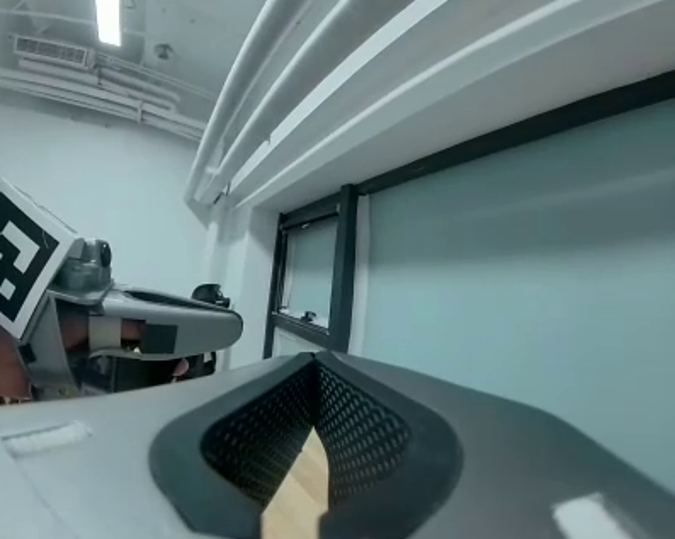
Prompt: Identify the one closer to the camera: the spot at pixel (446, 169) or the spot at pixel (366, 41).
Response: the spot at pixel (366, 41)

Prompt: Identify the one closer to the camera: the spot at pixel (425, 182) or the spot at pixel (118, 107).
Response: the spot at pixel (425, 182)

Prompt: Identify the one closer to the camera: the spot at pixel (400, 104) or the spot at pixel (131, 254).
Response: the spot at pixel (400, 104)

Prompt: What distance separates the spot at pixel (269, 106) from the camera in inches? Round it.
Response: approx. 40 inches

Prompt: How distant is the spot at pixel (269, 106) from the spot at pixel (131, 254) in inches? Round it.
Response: approx. 90 inches

